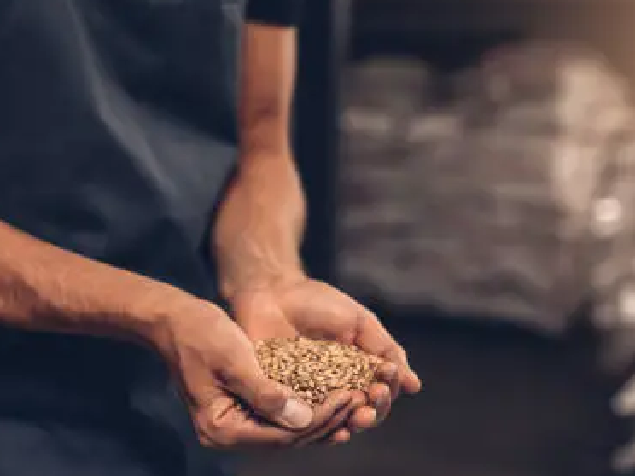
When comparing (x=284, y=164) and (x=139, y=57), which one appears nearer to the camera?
(x=139, y=57)

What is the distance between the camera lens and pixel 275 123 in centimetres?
107

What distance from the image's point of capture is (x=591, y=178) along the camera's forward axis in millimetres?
3157

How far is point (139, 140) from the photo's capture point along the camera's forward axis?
2.80ft

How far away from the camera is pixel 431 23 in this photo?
3.55 metres

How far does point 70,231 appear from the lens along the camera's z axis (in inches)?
32.8

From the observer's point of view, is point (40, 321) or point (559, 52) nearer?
point (40, 321)

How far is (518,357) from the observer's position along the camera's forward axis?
3.05 metres

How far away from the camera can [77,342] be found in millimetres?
857

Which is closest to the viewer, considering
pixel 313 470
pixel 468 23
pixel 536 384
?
pixel 313 470

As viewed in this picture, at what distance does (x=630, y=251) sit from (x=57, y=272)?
2.81 metres

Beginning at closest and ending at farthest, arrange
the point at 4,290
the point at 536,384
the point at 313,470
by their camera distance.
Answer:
the point at 4,290 < the point at 313,470 < the point at 536,384

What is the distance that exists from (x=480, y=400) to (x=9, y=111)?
6.87 feet

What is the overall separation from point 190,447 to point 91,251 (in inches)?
8.1

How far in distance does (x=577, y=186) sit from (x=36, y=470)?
245 centimetres

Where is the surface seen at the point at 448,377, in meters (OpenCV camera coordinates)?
(0.34, 0.37, 2.89)

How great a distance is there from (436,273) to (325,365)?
2415 millimetres

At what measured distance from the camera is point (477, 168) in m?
3.16

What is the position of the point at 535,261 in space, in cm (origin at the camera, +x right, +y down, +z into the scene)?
(61, 7, 308)

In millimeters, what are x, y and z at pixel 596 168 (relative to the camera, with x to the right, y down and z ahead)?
(808, -203, 3187)

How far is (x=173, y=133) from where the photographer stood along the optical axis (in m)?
0.91

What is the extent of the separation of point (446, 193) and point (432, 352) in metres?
0.47

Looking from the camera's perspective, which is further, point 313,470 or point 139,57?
point 313,470
